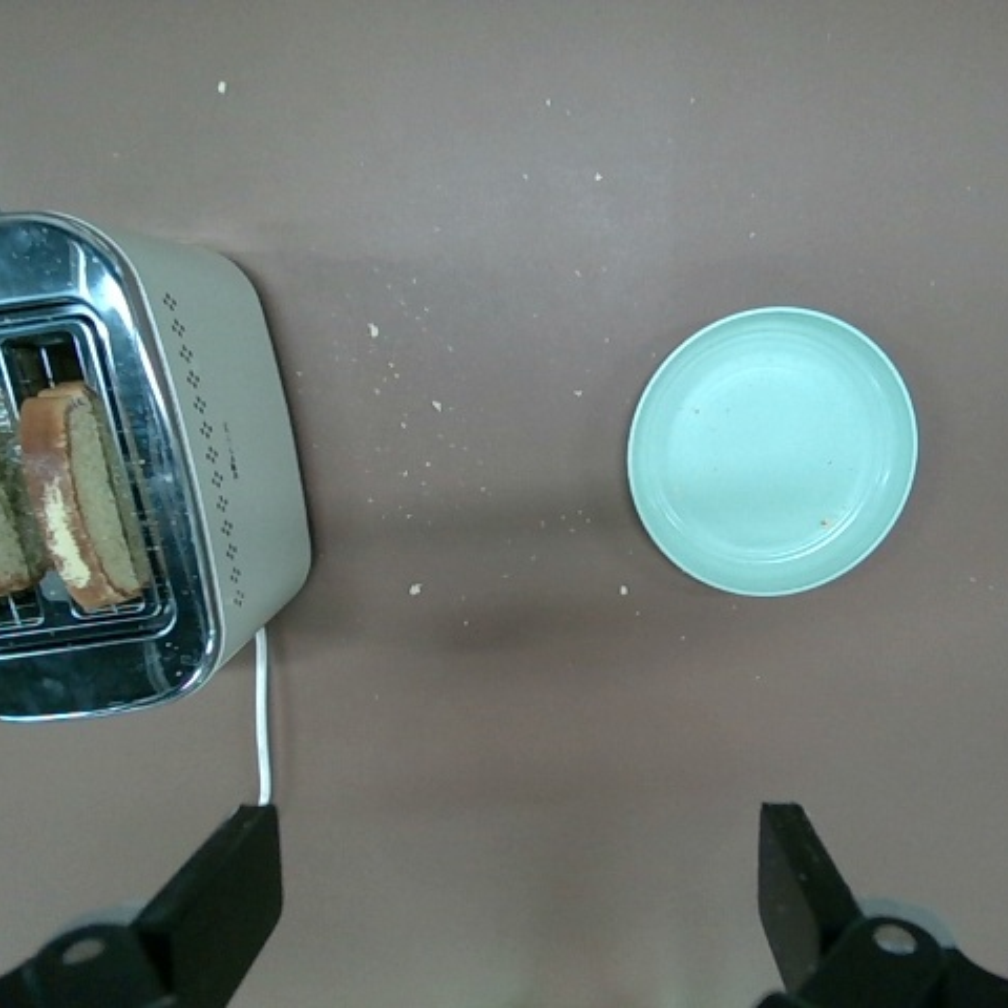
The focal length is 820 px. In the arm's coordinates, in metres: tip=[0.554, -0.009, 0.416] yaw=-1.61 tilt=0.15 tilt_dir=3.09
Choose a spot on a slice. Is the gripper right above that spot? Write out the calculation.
Slice: pixel (74, 477)
Spot straight below the gripper: (559, 457)
Offset right in the picture ≈ -0.206 m
Offset up in the picture ≈ 0.035 m, ignoring height (the point only appears below the landing spot because of the viewpoint)
Picture right, in the arm's axes = (cos(yaw), sin(yaw)) = (cos(-1.61), sin(-1.61)) = (-0.039, -0.999)
Picture up, in the arm's axes = (-sin(yaw), cos(yaw)) = (0.999, -0.039)
Move = offset right · picture right + offset up · picture up = -0.206 · (-0.039, -0.999) + 0.035 · (0.999, -0.039) = (0.043, 0.204) m
New position = tip + move = (0.554, -0.009) + (0.043, 0.204) = (0.597, 0.195) m
Length of the move = √(0.043² + 0.204²) = 0.208 m
Lined up (within 0.02 m)? 0.208 ≥ 0.02, so no
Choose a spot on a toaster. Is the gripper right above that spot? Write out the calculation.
Toaster: pixel (28, 299)
Spot straight below the gripper: (559, 457)
Offset right in the picture ≈ -0.239 m
Offset up in the picture ≈ 0.112 m
Picture right, in the arm's axes = (cos(yaw), sin(yaw)) = (cos(-1.61), sin(-1.61)) = (-0.039, -0.999)
Picture up, in the arm's axes = (-sin(yaw), cos(yaw)) = (0.999, -0.039)
Move = offset right · picture right + offset up · picture up = -0.239 · (-0.039, -0.999) + 0.112 · (0.999, -0.039) = (0.121, 0.234) m
New position = tip + move = (0.554, -0.009) + (0.121, 0.234) = (0.675, 0.225) m
Length of the move = √(0.121² + 0.234²) = 0.263 m
Lined up (within 0.02 m)? 0.263 ≥ 0.02, so no
